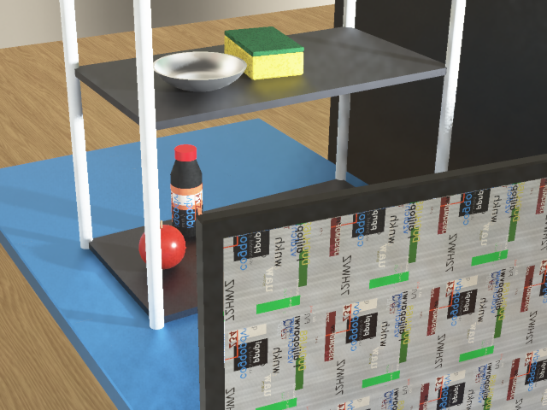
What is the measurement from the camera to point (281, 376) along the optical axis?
0.422 metres

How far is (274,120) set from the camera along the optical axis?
13.643 feet

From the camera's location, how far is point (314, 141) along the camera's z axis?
12.901ft

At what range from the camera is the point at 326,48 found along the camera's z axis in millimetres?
1270

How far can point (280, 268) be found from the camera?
0.397 m

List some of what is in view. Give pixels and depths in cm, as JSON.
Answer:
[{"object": "sponge", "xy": [265, 52], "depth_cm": 112.7}, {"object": "bowl", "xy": [199, 70], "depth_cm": 114.8}]

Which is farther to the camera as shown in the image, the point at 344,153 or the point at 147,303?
the point at 344,153

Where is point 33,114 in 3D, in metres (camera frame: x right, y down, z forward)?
(-1.087, -0.409, 4.169)

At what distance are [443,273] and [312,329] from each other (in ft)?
0.230

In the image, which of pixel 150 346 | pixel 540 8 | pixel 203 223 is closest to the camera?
pixel 203 223

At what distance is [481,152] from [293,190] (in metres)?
0.319

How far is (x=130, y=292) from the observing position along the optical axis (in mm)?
1168

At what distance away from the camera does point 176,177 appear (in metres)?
1.260

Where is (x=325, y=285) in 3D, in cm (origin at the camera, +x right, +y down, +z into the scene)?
(2.3, 3.6, 41.1)

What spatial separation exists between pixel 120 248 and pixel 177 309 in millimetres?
178

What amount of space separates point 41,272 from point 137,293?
0.151 m

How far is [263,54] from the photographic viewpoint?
1.127m
